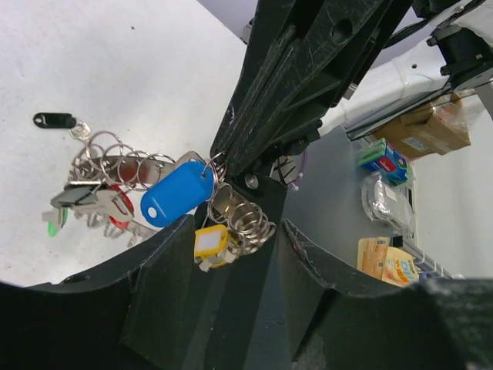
### What would the camera-frame (x right, y down, z forward) coordinates of the black-tagged key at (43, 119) be, in cm, if you shifted the origin to the gripper's fingertips?
-25.4, -10.5, 23.5

### Estimate the camera-relative 3D coordinates of the blue plastic tag. Units: cm. Axes: x right, y down, z forward.
-2.8, 0.0, 14.2

